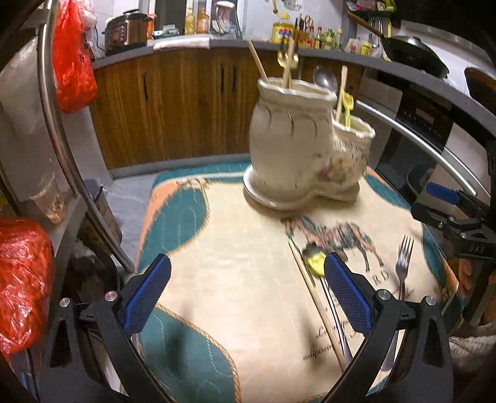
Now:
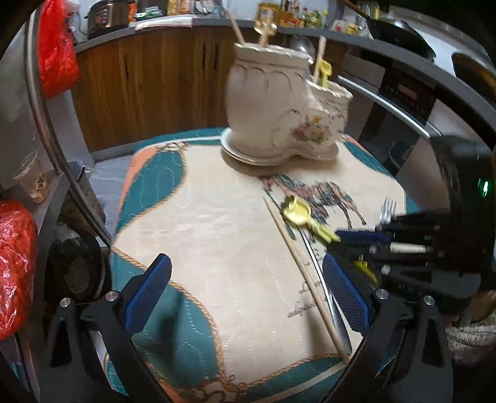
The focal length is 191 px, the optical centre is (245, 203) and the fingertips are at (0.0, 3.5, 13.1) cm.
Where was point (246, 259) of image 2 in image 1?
[267, 305]
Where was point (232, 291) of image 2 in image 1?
[252, 336]
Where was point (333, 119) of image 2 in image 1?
[356, 160]
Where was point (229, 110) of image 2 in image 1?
[253, 151]
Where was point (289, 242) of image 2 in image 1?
[310, 286]
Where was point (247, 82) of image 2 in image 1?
[271, 125]
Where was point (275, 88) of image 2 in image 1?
[300, 132]
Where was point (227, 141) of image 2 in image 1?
[250, 182]
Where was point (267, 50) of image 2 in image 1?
[292, 92]
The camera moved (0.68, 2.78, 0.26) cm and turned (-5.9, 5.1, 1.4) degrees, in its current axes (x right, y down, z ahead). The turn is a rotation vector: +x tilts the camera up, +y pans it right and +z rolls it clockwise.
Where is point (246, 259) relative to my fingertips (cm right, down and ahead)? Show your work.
Match in image 1: (267, 305)
Lens distortion: too large to triangulate
Estimated depth ≈ 16.4 cm
Right of the camera ≈ 0.1 cm
Down from the camera ≈ 5.0 cm
Offset = (right, down, depth) − fingertips = (0.1, 5.0, 16.4) − (0.0, 3.5, 13.1) = (0.1, 1.5, 3.3) cm
Between the fingers? no
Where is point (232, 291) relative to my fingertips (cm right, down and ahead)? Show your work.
Match in image 1: (252, 336)
Lens distortion: too large to triangulate
Estimated depth ≈ 14.3 cm
Right of the camera ≈ -1.0 cm
Down from the camera ≈ 7.1 cm
Offset = (right, down, depth) − fingertips = (-1.0, 7.1, 14.3) − (0.0, 3.5, 13.1) = (-1.0, 3.6, 1.2) cm
Between the fingers? no
